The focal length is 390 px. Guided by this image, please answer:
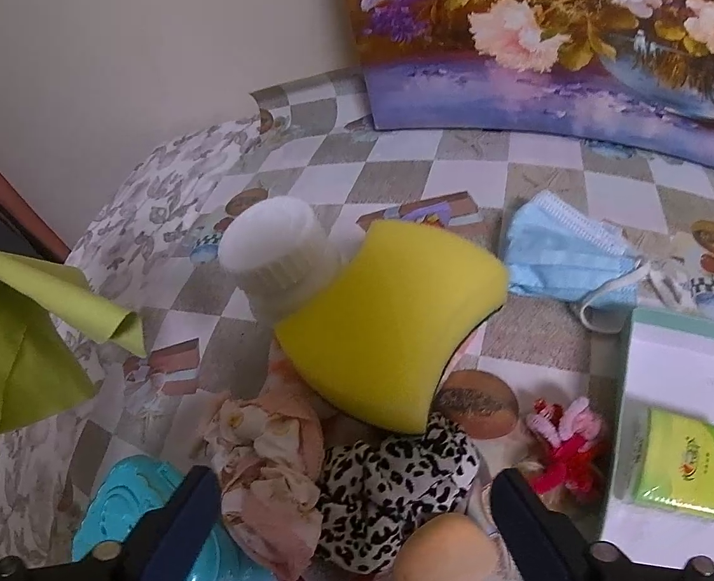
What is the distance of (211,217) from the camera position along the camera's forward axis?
0.39 metres

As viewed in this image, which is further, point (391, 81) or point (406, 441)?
point (391, 81)

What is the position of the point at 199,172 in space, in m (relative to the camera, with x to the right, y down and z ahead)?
(-0.205, -0.165, 0.478)

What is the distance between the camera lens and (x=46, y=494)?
0.25 meters

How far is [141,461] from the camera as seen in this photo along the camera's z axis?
0.480 feet

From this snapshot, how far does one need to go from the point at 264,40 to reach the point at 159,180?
0.25 meters

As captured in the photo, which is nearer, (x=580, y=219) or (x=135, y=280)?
(x=580, y=219)

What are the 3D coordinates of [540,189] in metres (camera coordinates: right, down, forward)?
(0.142, -0.085, 0.278)

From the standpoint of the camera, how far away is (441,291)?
0.523 feet

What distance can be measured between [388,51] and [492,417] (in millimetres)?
332

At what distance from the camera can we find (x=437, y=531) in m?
0.14

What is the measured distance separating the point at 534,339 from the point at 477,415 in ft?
0.19

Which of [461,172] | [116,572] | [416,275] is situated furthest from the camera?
[461,172]

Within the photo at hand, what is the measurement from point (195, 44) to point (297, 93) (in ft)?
0.69

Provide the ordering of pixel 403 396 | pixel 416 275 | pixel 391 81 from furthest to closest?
pixel 391 81
pixel 416 275
pixel 403 396

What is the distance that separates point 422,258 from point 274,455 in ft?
0.34

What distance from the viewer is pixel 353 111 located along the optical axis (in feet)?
1.40

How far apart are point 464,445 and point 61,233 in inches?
61.66

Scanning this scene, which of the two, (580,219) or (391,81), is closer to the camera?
(580,219)

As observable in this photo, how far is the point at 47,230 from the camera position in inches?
45.53

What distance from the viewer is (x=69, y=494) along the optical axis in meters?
0.24

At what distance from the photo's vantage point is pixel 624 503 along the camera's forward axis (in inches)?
5.43

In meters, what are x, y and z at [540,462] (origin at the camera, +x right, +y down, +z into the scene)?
(0.095, 0.084, 0.169)
